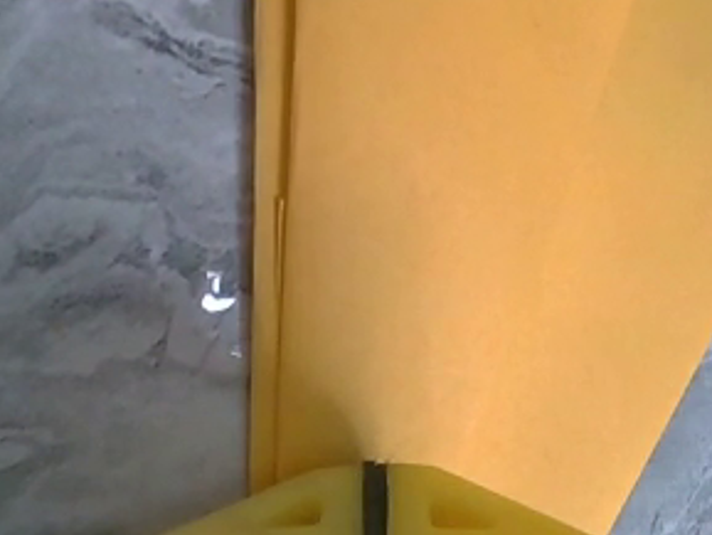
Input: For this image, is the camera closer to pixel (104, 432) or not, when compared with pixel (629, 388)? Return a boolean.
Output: True
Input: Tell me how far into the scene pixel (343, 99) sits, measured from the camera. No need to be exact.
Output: Roughly 85mm
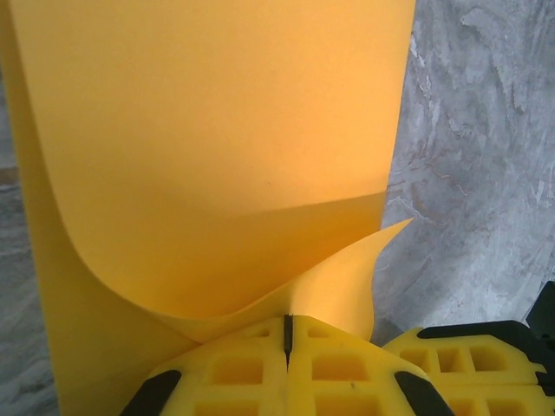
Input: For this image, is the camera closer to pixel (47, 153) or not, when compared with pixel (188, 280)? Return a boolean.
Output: True
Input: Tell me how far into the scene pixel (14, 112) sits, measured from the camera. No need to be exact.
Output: Roughly 43mm
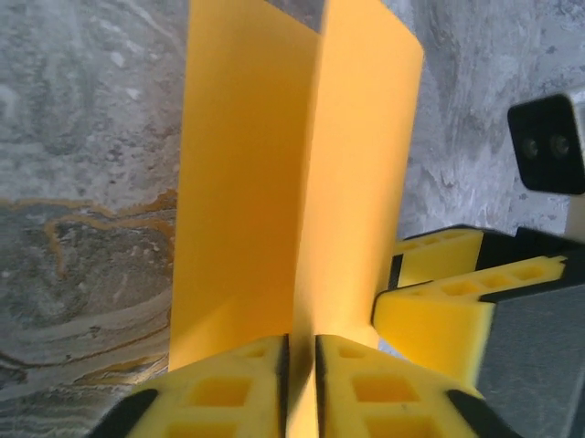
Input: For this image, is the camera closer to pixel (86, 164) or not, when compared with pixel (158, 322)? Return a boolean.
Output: True
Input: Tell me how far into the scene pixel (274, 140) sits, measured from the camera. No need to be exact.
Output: Roughly 109mm
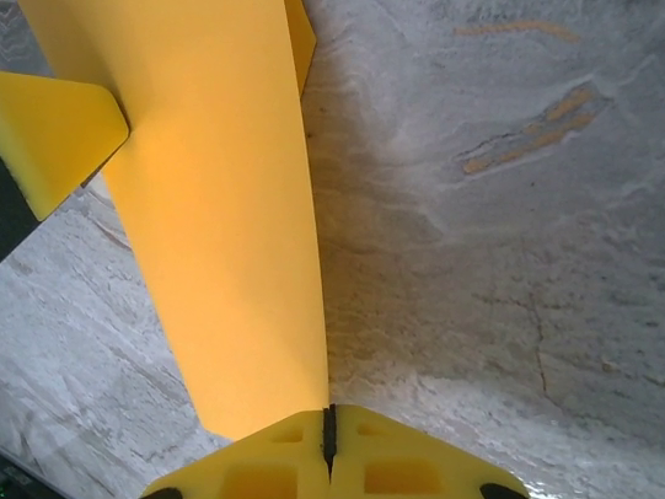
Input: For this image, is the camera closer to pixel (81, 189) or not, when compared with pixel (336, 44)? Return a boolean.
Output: False
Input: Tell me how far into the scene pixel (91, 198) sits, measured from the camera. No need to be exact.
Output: Roughly 162mm
